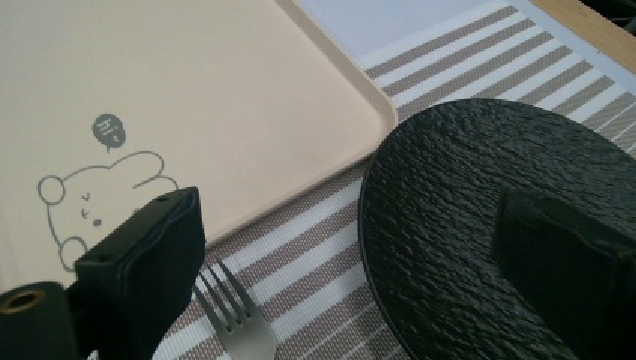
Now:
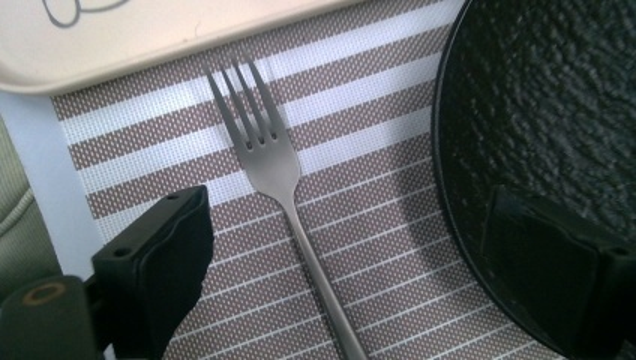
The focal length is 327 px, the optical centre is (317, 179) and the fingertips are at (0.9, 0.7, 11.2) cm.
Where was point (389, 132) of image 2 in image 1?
[340, 287]
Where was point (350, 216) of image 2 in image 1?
out of view
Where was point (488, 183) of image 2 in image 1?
[428, 307]
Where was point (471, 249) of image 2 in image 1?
out of view
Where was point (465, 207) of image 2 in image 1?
[415, 333]
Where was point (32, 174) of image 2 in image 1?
out of view
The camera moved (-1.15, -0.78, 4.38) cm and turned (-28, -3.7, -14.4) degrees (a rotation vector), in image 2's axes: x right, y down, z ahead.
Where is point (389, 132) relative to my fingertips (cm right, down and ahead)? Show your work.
Same point in image 1: (340, 287)
Lens distortion: small
With the camera's turn undone = (340, 287) rotated by (28, 3.7, 14.4) degrees = (353, 130)
Shift in x = 353 - 389 = -36 px
Pixels from centre = 353 - 317 = 36 px
Depth = (focal length * move right - pixels from centre * move ahead) / shift = (327 * (-1.15) - 36 * 4.38) / (-36) = (-376.05 - 157.68) / (-36) = -533.73 / (-36) = 14.8 cm
Right of the camera = (x - centre x) * depth / focal length = (389 - 317) * 14.8 / 327 = 3.3 cm
Down from the camera = (y - centre y) * depth / focal length = (132 - 179) * 14.8 / 327 = -2.1 cm
From the fingertips = (right, down, depth) - fingertips = (3.3, -2.1, 14.8) - (0.9, 0.7, 11.2) = (2.4, -2.8, 3.6) cm
Is that point where the fingertips would close? no
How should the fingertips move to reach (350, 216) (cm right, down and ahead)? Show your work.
Same point in image 1: out of view, so can't triangulate
Depth ≈ 15.2 cm
Right of the camera = (x - centre x) * depth / focal length = (350 - 317) * 15.2 / 327 = 1.5 cm
Down from the camera = (y - centre y) * depth / focal length = (216 - 179) * 15.2 / 327 = 1.7 cm
From the fingertips = (right, down, depth) - fingertips = (1.5, 1.7, 15.2) - (0.9, 0.7, 11.2) = (0.6, 1.0, 4.0) cm
Is that point where the fingertips would close? no
